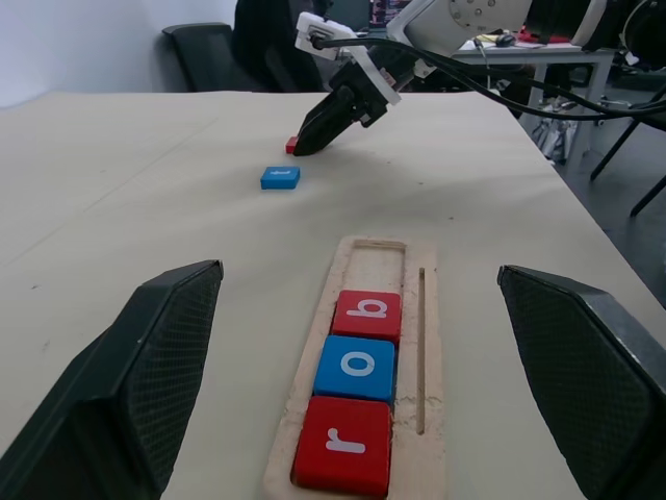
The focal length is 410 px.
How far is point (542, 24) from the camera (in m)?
0.293
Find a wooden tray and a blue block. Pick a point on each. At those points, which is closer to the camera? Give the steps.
Wooden tray: at (399, 266), depth: about 23.1 cm
Blue block: at (355, 370), depth: about 15.8 cm
Compare the depths: 15.8 < 23.1
Answer: blue block
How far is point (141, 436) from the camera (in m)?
0.060
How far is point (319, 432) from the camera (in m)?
0.135
